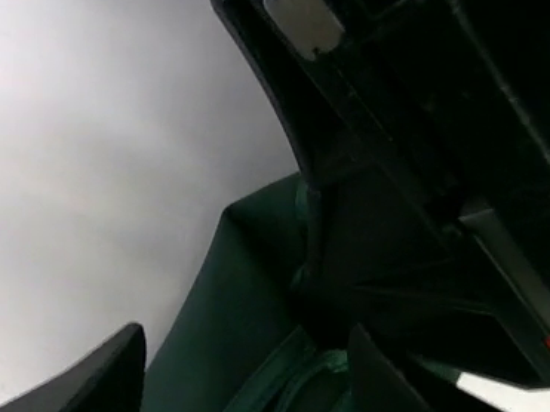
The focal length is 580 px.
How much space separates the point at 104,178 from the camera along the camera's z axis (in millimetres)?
184

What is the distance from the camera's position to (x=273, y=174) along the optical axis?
0.180m

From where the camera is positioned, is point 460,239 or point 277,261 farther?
point 277,261

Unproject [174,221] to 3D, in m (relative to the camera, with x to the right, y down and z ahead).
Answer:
(-0.032, 0.005, 0.185)

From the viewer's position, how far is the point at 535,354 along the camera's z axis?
4.19 inches

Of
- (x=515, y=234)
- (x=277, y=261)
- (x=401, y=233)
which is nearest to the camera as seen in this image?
(x=515, y=234)

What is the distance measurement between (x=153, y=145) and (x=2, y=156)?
0.050 m

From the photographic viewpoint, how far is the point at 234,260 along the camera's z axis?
0.174 meters

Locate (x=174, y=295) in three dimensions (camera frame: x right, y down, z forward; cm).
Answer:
(-3.3, 3.0, 19.0)

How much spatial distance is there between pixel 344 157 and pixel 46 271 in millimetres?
129

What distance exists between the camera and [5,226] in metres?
0.190

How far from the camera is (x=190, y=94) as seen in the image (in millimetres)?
177

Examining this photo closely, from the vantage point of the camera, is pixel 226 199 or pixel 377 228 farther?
pixel 226 199

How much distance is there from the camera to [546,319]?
97 millimetres

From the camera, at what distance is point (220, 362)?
17.6cm

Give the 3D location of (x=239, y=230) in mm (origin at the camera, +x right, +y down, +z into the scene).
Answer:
(-11, 8, 175)

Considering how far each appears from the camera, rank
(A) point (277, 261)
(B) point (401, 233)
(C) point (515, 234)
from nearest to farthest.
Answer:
(C) point (515, 234) < (B) point (401, 233) < (A) point (277, 261)

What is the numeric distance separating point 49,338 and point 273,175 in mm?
97

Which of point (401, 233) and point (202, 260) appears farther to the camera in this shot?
point (202, 260)

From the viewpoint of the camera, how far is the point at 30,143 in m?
0.184

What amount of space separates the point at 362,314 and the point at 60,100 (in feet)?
0.367

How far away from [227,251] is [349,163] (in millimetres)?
78

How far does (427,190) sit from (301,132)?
2.4cm
